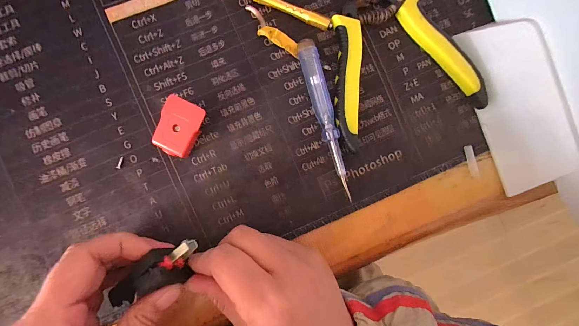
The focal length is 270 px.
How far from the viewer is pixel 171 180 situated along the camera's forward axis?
206mm

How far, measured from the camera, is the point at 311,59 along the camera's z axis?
0.653 feet

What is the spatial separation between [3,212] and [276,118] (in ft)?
0.70

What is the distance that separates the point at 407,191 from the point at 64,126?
26.9cm

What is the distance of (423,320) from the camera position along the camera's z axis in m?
0.19

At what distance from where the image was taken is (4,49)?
0.20 meters

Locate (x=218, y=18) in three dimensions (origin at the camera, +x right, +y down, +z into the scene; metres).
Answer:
(-0.056, -0.113, 0.212)

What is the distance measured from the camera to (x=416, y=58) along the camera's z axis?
21.6 centimetres

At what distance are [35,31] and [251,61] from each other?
163 millimetres

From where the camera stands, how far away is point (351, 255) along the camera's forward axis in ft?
0.72

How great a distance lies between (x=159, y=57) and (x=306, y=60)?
0.11 meters

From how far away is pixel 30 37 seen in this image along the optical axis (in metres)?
0.20

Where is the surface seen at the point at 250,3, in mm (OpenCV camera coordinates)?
(-31, -125, 212)

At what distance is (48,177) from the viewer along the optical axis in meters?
0.20

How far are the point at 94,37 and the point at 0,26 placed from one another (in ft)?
0.22

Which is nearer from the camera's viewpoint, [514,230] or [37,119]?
[37,119]

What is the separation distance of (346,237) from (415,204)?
0.06 metres

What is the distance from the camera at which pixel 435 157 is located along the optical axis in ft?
0.72

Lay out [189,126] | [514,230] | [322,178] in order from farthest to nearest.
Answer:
[514,230], [322,178], [189,126]

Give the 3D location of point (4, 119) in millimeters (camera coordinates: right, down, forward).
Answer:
(-210, -32, 199)

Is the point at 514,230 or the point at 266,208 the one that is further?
the point at 514,230

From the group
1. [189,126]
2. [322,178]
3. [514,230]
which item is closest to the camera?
[189,126]

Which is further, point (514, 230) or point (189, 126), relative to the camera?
point (514, 230)
